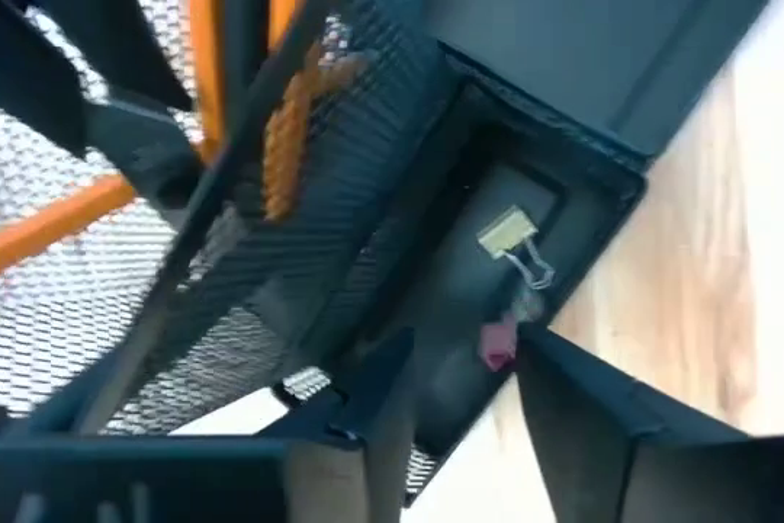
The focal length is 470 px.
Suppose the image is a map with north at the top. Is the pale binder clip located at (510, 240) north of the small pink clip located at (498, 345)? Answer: yes
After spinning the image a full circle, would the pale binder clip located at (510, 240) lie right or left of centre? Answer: right
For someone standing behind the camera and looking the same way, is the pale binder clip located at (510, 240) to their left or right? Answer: right
